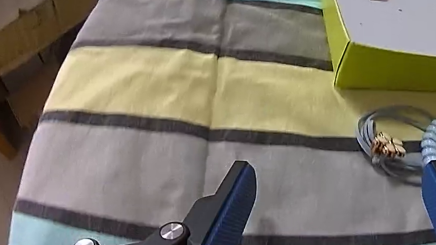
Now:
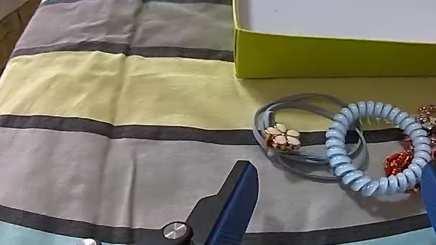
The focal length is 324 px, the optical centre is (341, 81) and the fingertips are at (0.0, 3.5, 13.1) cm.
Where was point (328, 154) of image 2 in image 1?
[425, 162]
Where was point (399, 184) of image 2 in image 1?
out of view
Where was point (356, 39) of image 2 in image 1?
out of view
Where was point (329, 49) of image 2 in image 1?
[416, 64]
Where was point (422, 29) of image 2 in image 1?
out of view
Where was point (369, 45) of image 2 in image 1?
out of view
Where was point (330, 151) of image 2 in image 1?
[427, 159]
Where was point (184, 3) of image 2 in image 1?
[270, 9]
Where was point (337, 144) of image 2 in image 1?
[433, 153]
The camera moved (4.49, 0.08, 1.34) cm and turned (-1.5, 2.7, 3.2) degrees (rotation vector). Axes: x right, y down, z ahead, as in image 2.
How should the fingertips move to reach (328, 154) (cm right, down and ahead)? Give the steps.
In image 1: (425, 162)
Lens distortion: small
Without the rotation = (425, 162) rotated by (1.5, -2.7, -3.2) degrees = (413, 148)
Shift in x = 413 - 328 = 85 px
Pixels from centre = 413 - 341 = 72 px
Depth = (focal length * move right - pixels from centre * move ahead) / shift = (324 * 4.49 - 72 * 1.34) / 85 = (1454.76 - 96.48) / 85 = 1358.28 / 85 = 16.0 cm
Right of the camera = (x - centre x) * depth / focal length = (328 - 341) * 16.0 / 324 = -0.6 cm
Down from the camera = (y - centre y) * depth / focal length = (154 - 81) * 16.0 / 324 = 3.6 cm
From the fingertips = (right, down, depth) - fingertips = (-0.6, 3.6, 16.0) - (0.0, 3.5, 13.1) = (-0.6, 0.1, 2.9) cm
Would closing now pinch that exact spot? no
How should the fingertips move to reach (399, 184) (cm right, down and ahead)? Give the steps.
In image 1: out of view, so can't triangulate
Estimated depth ~ 14.2 cm
Right of the camera ~ 2.7 cm
Down from the camera ~ 4.7 cm
From the fingertips = (right, down, depth) - fingertips = (2.7, 4.7, 14.2) - (0.0, 3.5, 13.1) = (2.7, 1.2, 1.1) cm
Would closing now pinch that exact spot? maybe
